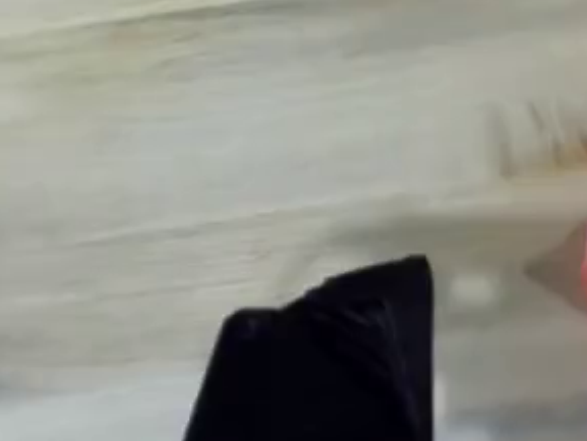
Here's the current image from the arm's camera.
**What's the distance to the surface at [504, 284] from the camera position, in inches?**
17 inches from the camera.

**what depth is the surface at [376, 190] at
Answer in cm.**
Around 46 centimeters.

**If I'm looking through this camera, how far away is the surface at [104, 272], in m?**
The surface at [104, 272] sits about 0.49 meters away.

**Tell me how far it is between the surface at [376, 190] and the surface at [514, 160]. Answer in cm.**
Close to 9 centimeters.

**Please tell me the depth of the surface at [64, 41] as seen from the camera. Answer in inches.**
Close to 20 inches.

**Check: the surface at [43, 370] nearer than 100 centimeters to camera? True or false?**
true

